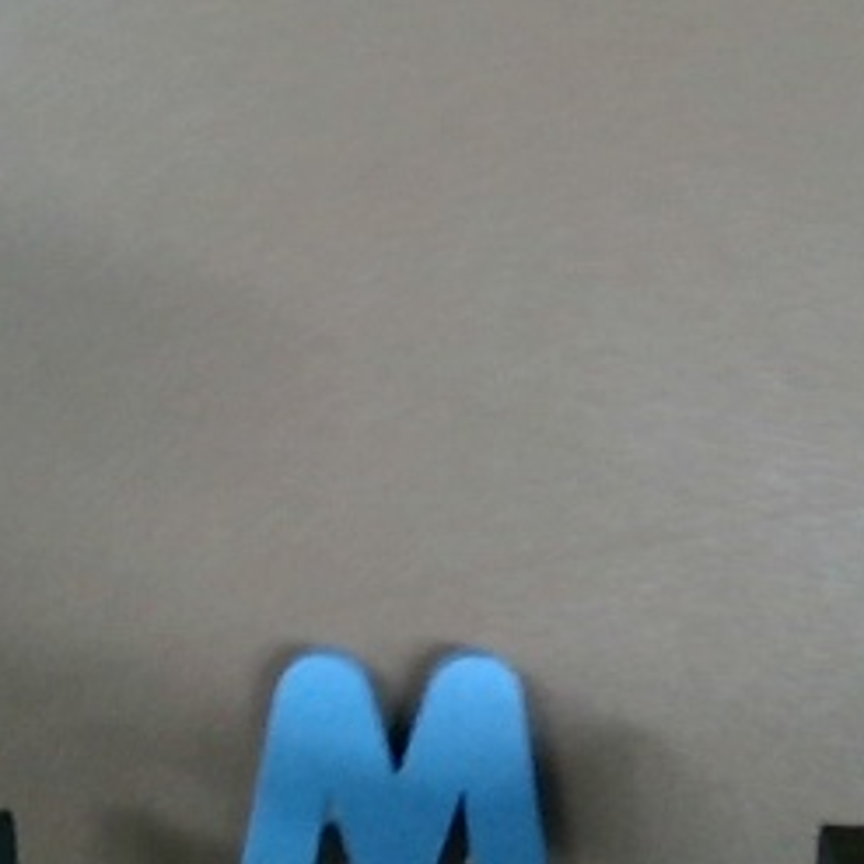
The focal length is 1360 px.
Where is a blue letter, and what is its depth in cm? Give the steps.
Location: (327, 767)
Opposite edges: (260, 778), (533, 778)
Span in the image = 533 − 260 = 273 px
True span ≈ 3.4 cm
Distance from the camera = focal length × true span ÷ span in the image = 1360 × 3.4 ÷ 273 = 16.9 cm
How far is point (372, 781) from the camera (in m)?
0.169
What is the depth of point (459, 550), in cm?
17.8
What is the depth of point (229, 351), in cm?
17.5
